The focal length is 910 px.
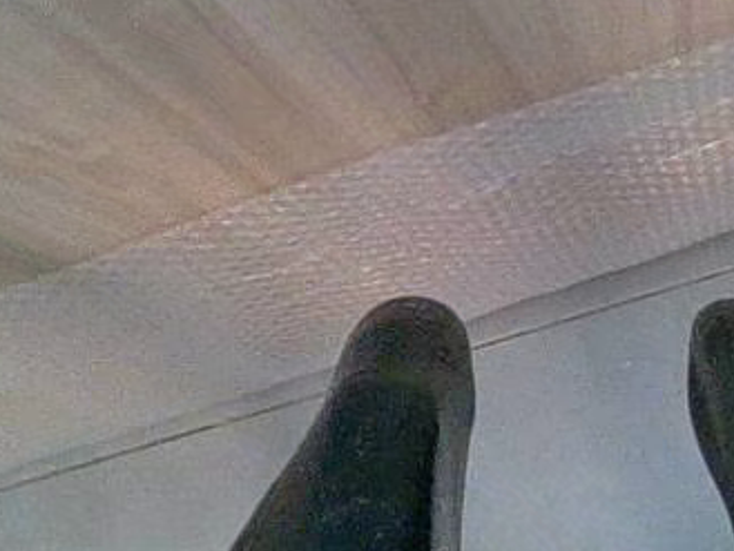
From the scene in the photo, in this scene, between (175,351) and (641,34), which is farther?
(175,351)

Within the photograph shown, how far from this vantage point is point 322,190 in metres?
0.439

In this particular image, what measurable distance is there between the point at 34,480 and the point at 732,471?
779 mm

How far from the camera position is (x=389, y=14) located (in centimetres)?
33.0

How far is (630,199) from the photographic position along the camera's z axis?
19.52 inches

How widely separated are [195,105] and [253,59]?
0.118 ft

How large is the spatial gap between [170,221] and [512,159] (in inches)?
6.62

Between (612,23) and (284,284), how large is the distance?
24.9cm

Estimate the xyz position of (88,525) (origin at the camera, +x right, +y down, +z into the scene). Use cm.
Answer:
(-22.3, 20.1, 75.1)

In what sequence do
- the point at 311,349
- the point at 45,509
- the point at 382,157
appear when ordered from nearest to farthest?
the point at 382,157 < the point at 311,349 < the point at 45,509

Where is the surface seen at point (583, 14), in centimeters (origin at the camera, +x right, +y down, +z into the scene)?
(8.5, -10.3, 34.6)

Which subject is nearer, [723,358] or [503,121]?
[723,358]

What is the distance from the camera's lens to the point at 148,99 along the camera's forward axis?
357mm

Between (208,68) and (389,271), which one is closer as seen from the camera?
(208,68)

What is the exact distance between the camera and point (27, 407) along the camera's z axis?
64.9 centimetres

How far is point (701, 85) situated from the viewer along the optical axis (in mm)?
402

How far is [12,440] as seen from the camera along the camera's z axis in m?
0.726

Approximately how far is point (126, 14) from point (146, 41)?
0.016 meters

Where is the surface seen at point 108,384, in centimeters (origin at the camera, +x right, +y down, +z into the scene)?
(-17.6, 7.5, 63.7)

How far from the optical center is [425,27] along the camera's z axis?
0.340 metres

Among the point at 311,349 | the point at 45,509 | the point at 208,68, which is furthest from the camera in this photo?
the point at 45,509

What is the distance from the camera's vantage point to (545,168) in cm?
44.8

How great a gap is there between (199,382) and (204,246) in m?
0.221
